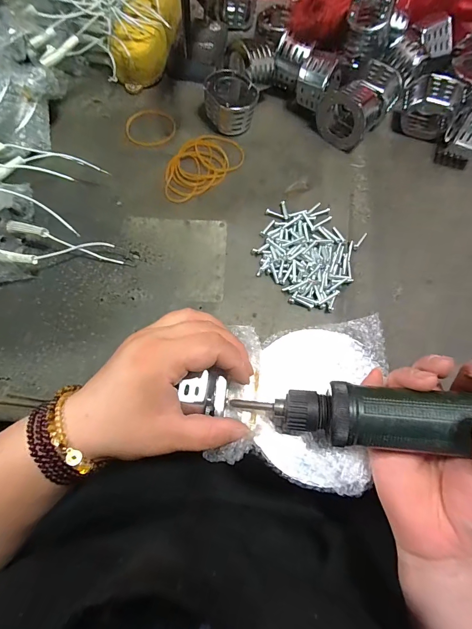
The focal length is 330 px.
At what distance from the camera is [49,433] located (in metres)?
0.20

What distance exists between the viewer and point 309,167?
0.37m

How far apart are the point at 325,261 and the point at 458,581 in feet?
0.81

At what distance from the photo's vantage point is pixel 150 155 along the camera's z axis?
366 millimetres

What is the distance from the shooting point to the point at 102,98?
39.7 cm

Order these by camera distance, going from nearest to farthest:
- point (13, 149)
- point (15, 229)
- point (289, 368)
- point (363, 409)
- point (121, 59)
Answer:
1. point (363, 409)
2. point (289, 368)
3. point (15, 229)
4. point (13, 149)
5. point (121, 59)

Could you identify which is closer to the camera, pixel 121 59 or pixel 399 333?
pixel 399 333

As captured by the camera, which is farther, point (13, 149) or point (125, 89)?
point (125, 89)

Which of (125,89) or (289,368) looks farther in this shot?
(125,89)

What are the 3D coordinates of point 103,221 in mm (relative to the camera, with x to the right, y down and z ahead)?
(-132, -93, 332)

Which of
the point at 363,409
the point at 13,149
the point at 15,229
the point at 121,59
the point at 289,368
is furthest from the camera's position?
the point at 121,59

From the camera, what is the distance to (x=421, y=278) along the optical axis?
1.071 feet

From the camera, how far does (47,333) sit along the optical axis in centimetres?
29.0

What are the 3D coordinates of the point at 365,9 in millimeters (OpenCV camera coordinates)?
(149, -350, 381)

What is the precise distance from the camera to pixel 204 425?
21.7 cm

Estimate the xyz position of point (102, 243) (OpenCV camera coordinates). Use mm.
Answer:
(-124, -66, 309)

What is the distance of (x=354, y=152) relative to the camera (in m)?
0.38

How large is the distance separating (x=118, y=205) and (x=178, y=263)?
9.7cm

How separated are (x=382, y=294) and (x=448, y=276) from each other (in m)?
0.07

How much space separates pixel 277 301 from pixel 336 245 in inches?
3.36

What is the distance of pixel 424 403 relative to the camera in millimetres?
208

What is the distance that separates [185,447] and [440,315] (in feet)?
0.86

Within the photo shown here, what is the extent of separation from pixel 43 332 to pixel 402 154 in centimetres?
42.6
